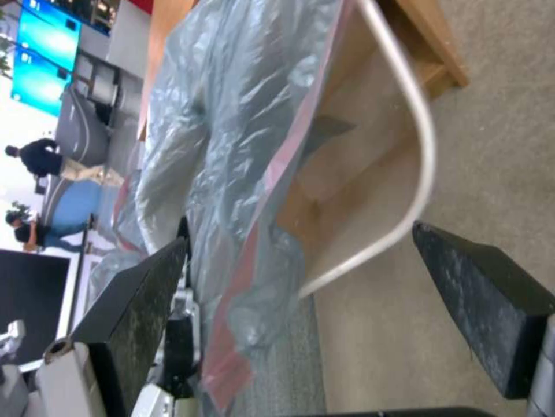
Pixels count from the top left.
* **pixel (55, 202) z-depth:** 396.2 centimetres
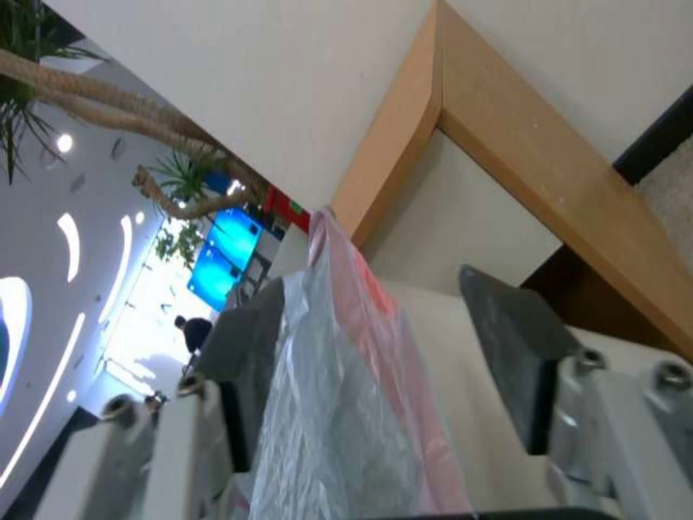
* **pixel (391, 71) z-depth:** 63.2 centimetres
